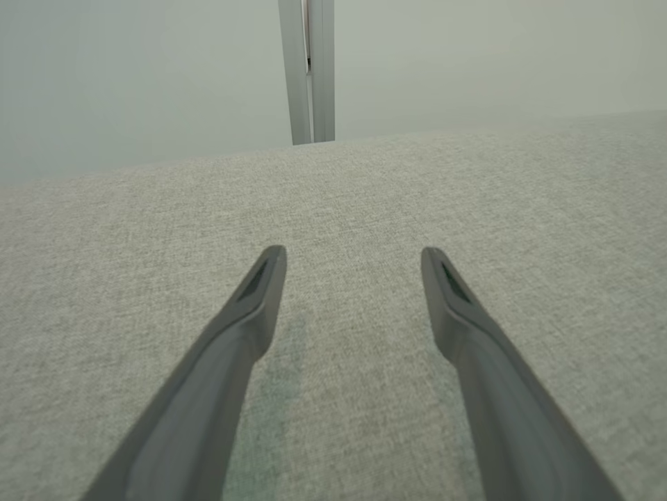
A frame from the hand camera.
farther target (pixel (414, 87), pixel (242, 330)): pixel (414, 87)
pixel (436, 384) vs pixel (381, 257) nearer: pixel (436, 384)
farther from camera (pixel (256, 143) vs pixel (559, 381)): pixel (256, 143)
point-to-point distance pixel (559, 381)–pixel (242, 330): 0.09 meters
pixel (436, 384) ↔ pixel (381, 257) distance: 0.06 meters
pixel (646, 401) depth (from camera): 0.09 meters
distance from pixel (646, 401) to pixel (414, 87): 0.59 meters
